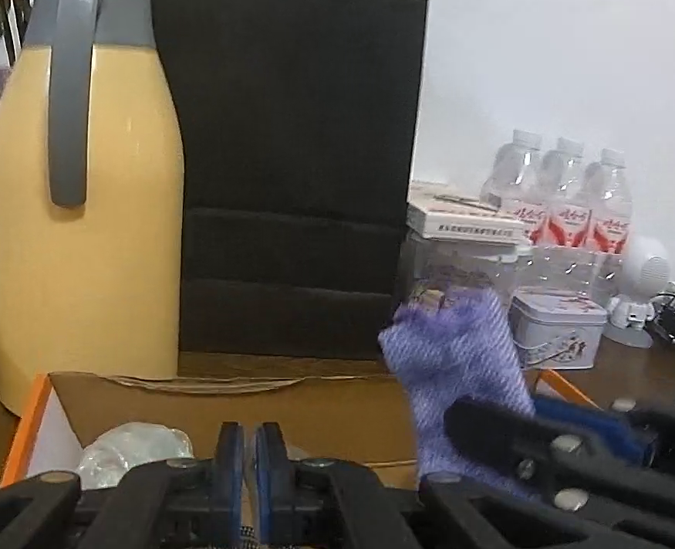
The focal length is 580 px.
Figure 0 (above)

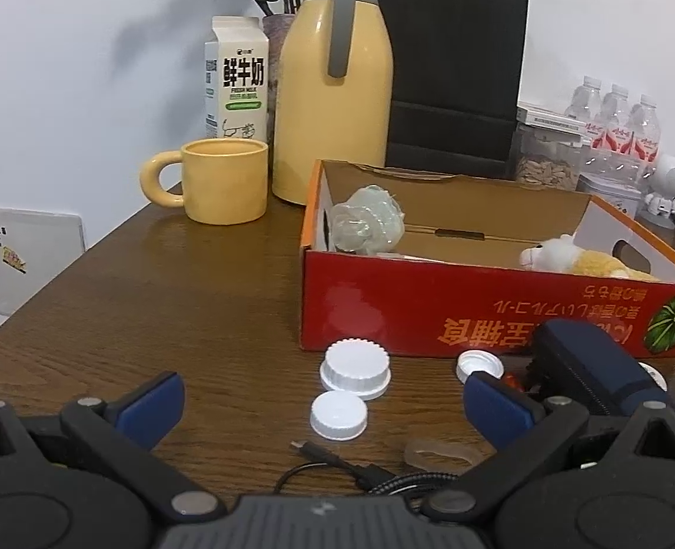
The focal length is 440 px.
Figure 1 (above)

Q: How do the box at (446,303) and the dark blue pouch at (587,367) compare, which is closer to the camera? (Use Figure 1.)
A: dark blue pouch
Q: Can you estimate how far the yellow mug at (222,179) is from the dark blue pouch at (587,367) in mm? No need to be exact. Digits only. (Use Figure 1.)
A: 366
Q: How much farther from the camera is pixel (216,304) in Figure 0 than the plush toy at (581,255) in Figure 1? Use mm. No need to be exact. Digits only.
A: 181
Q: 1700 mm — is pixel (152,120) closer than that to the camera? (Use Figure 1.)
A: yes
